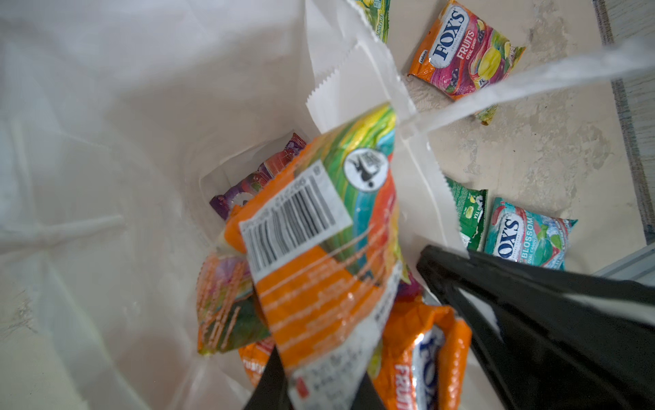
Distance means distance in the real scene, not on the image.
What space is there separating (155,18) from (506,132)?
0.498m

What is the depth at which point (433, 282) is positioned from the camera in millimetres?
110

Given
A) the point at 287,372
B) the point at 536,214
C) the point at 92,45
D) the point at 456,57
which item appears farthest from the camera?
the point at 536,214

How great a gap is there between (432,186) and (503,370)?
78 millimetres

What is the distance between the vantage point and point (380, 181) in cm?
6.3

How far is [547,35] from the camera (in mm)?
399

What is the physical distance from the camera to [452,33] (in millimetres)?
341

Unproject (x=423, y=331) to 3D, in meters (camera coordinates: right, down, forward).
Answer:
(0.037, 0.043, 0.078)

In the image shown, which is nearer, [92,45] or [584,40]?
[92,45]

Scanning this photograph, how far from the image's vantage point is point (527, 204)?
40.0 cm

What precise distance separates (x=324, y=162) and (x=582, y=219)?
1.985 ft

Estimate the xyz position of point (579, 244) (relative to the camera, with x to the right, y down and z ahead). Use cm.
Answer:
(48.6, 8.0, 41.8)

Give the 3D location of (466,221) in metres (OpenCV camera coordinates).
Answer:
(0.234, 0.033, 0.352)

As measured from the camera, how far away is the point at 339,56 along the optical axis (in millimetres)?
92

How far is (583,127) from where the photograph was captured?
41.4cm

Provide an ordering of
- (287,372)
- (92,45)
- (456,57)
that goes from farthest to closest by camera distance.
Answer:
(456,57) → (92,45) → (287,372)

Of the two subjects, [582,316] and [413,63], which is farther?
[413,63]

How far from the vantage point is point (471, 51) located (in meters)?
0.342

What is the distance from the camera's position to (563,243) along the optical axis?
368mm

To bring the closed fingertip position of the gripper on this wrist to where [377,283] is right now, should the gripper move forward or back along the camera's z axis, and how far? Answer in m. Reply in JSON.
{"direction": "back", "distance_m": 0.034}

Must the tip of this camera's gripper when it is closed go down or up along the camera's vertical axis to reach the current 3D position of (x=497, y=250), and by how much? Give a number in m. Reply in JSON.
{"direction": "down", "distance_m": 0.028}

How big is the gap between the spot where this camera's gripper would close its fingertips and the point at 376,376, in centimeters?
2.7

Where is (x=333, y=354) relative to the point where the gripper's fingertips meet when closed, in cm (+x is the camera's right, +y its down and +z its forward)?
(0.5, -1.6, -4.0)

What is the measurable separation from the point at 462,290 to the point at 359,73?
101 mm

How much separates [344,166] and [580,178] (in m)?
0.593

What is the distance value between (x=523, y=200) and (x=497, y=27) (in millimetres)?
278

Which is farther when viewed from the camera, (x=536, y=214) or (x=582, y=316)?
(x=536, y=214)
